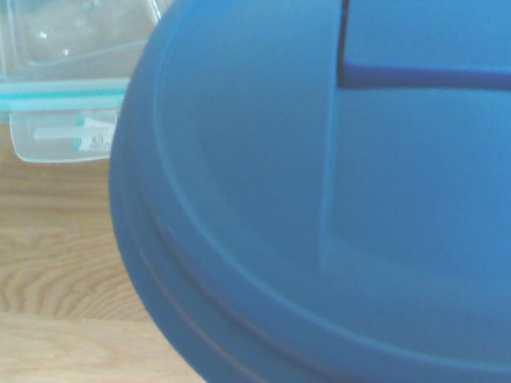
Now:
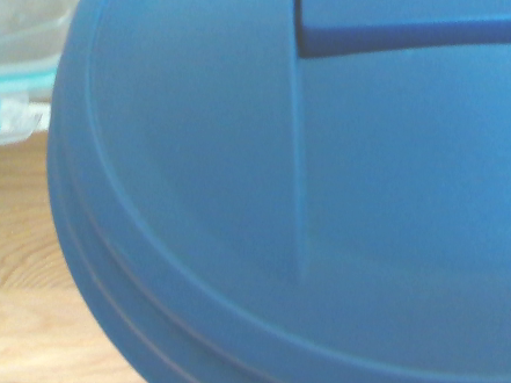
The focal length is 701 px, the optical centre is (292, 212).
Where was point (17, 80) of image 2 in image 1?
[105, 96]
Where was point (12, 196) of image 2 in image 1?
[85, 219]
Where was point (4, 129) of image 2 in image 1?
[84, 147]
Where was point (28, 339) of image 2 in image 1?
[93, 374]
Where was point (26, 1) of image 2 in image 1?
[117, 19]
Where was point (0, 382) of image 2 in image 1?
out of view
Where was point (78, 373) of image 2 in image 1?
out of view
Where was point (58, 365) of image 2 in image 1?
out of view
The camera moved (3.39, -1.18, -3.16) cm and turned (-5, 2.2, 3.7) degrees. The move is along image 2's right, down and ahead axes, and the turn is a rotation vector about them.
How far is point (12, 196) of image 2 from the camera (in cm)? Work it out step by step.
In image 1: (85, 219)
Lens distortion: small
Corrected for the turn = (85, 219) rotated by (5, -2.2, -3.7) degrees = (54, 172)
Shift in x = 54 - 12 = 42 px
Pixels from centre = 54 - 292 = -238 px
Depth = (focal length × move right - pixels from centre × move ahead) / shift = (701 × 3.39 - (-238) × (-3.16)) / 42 = (2376.39 - 752.08) / 42 = 1624.31 / 42 = 38.7 cm
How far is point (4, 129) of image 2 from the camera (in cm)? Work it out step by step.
In image 1: (84, 147)
Lens distortion: small
Corrected for the turn = (84, 147) rotated by (5, -2.2, -3.7) degrees = (46, 98)
Shift in x = 46 - 4 = 42 px
Pixels from centre = 46 - 292 = -246 px
Depth = (focal length × move right - pixels from centre × move ahead) / shift = (701 × 3.39 - (-246) × (-3.16)) / 42 = (2376.39 - 777.36) / 42 = 1599.03 / 42 = 38.1 cm
